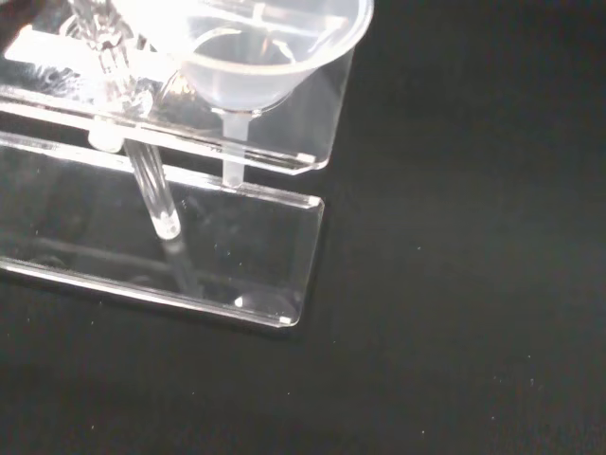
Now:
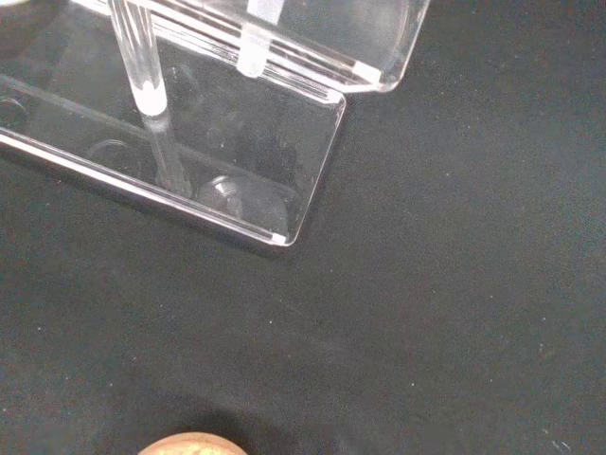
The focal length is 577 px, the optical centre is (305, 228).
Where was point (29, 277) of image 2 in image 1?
[81, 386]
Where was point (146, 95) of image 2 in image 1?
[163, 223]
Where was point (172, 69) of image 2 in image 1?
[182, 202]
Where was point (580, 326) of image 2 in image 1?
[561, 359]
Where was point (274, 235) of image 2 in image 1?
[280, 318]
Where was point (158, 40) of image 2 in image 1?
[169, 183]
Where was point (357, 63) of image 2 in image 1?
[299, 154]
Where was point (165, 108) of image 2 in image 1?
[179, 232]
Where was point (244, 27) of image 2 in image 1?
[224, 145]
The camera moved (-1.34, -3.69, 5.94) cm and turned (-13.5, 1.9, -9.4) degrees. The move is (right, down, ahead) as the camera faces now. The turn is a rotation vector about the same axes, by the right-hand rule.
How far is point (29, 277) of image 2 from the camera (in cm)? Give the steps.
Same point in image 1: (81, 386)
Lens distortion: small
With the camera's turn undone = (81, 386) rotated by (13.5, -1.9, 9.4) degrees = (54, 209)
Disparity in y = 209 - 277 = -68 px
Pixels from centre = 209 - 228 = -19 px
Depth = (focal length * move down - pixels from centre * move ahead) / disparity = (577 * (-3.69) - (-19) * 5.94) / (-68) = (-2129.13 - (-112.86)) / (-68) = -2016.27 / (-68) = 29.7 cm
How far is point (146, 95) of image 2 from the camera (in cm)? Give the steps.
Same point in image 1: (163, 223)
Lens distortion: small
With the camera's turn undone = (163, 223) rotated by (13.5, -1.9, 9.4) degrees = (151, 58)
Disparity in y = 58 - 95 = -37 px
Pixels from centre = 58 - 228 = -170 px
Depth = (focal length * move down - pixels from centre * move ahead) / disparity = (577 * (-3.69) - (-170) * 5.94) / (-37) = (-2129.13 - (-1009.8)) / (-37) = -1119.33 / (-37) = 30.3 cm
